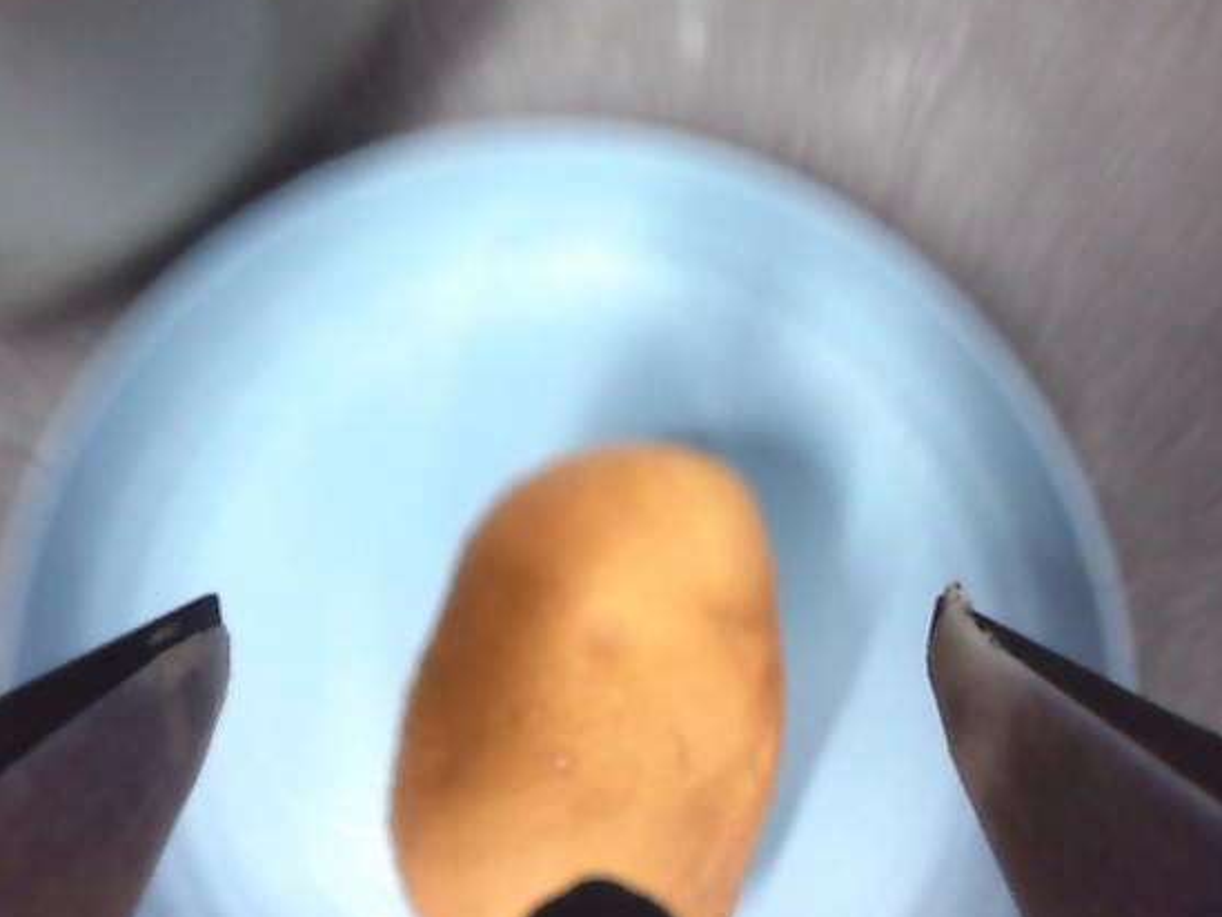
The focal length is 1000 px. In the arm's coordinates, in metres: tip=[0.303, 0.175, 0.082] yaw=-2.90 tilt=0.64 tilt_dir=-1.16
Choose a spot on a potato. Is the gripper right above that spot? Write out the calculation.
Potato: pixel (593, 731)
Going straight down, the gripper lands at: (590, 627)
Error right in the image ≈ 0.001 m
Error up in the image ≈ -0.014 m
Image right, in the arm's axes = (cos(yaw), sin(yaw)) = (cos(-2.90), sin(-2.90)) = (-0.971, -0.239)
Image up, in the arm's axes = (-sin(yaw), cos(yaw)) = (0.239, -0.971)
Move = error right · image right + error up · image up = 0.001 · (-0.971, -0.239) + (-0.014) · (0.239, -0.971) = (-0.004, 0.013) m
Target = tip + move = (0.303, 0.175) + (-0.004, 0.013) = (0.299, 0.188) m
Length of the move = √((-0.004)² + 0.013²) = 0.014 m
Lined up (within 0.02 m)? 0.014 < 0.02, so yes
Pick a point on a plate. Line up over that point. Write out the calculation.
Plate: pixel (459, 308)
Going straight down, the gripper lands at: (590, 627)
Error right in the image ≈ -0.033 m
Error up in the image ≈ 0.069 m
Image right, in the arm's axes = (cos(yaw), sin(yaw)) = (cos(-2.90), sin(-2.90)) = (-0.971, -0.239)
Image up, in the arm's axes = (-sin(yaw), cos(yaw)) = (0.239, -0.971)
Move = error right · image right + error up · image up = -0.033 · (-0.971, -0.239) + 0.069 · (0.239, -0.971) = (0.049, -0.059) m
Target = tip + move = (0.303, 0.175) + (0.049, -0.059) = (0.352, 0.116) m
Length of the move = √(0.049² + (-0.059)²) = 0.077 m
Lined up before moving (within 0.02 m)? 0.077 ≥ 0.02, so no
